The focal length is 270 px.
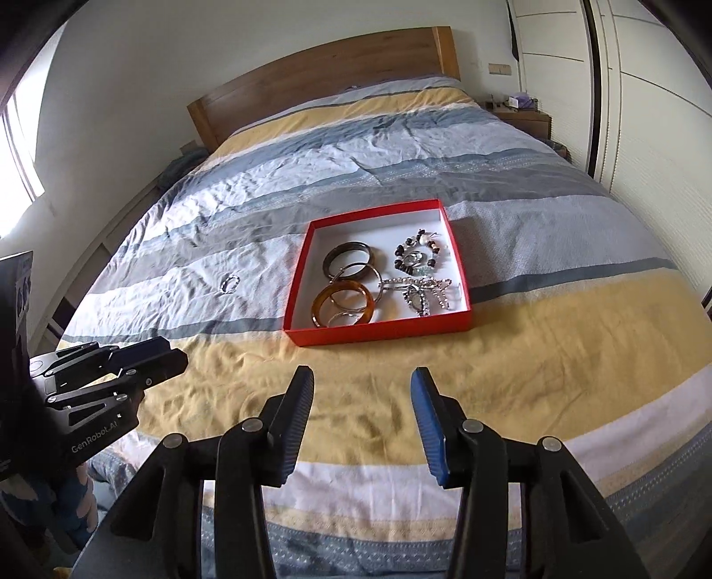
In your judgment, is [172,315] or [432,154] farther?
[432,154]

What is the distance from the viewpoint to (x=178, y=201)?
3.281ft

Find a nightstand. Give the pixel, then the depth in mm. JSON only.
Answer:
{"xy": [521, 118], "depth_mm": 1143}

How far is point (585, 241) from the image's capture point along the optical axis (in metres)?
0.302

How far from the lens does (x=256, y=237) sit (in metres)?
0.497

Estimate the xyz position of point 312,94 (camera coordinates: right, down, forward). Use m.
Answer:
(-0.320, -1.334, 1.362)

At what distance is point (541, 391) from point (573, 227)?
0.938ft

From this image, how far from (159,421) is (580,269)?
0.607 m

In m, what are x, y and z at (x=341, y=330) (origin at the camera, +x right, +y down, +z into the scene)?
(-0.021, 0.028, 0.283)

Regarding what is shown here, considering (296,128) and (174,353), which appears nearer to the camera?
(174,353)

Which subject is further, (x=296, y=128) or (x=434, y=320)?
(x=296, y=128)

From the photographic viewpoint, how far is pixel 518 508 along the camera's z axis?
0.480 ft

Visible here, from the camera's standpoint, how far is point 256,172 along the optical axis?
85.8cm

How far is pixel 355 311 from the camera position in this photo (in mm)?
329

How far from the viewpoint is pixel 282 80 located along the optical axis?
1.275 m

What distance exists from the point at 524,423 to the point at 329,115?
1454 millimetres

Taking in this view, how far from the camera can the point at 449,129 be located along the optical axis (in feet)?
2.465

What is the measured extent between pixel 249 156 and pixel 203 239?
2.410ft
